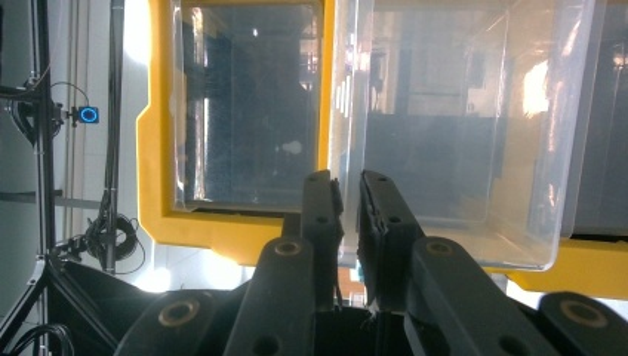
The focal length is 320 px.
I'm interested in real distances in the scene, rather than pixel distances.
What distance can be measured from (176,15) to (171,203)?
9.9cm

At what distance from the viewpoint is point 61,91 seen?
1.398 meters

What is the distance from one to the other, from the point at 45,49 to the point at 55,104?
22.0 cm

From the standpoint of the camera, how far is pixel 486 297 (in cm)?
5.7

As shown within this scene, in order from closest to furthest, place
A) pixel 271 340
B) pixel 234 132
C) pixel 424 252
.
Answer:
pixel 271 340 → pixel 424 252 → pixel 234 132

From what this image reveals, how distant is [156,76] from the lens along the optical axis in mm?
165

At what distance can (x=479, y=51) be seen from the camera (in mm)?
151

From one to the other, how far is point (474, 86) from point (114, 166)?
6.713 ft

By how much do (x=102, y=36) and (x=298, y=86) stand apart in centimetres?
223.5

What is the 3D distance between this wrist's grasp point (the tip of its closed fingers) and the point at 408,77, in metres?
0.080

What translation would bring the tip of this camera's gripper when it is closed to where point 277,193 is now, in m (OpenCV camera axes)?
(-0.029, 0.001, 0.062)

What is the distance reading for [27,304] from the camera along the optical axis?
1.358 metres

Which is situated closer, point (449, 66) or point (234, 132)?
point (449, 66)

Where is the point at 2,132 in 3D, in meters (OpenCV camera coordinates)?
(-1.829, -0.267, 1.873)

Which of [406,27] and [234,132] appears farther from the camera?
[234,132]

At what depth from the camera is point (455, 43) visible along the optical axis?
153 mm

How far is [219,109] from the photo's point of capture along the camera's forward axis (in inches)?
6.93

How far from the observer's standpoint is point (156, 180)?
0.172 m

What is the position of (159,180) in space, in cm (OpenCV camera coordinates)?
(-8.3, 0.1, 17.2)

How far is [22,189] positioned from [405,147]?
2437 mm

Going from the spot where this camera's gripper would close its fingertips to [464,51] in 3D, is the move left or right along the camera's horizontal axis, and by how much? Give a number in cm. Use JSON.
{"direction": "right", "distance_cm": 6.2}

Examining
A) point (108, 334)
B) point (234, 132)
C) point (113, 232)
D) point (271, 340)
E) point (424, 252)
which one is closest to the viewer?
point (271, 340)

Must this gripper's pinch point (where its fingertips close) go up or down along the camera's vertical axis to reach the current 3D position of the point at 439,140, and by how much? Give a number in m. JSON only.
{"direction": "up", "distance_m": 0.026}

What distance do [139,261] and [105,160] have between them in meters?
0.642

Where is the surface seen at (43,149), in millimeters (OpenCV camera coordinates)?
(-1089, -118, 1283)

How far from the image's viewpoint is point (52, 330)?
1313 mm
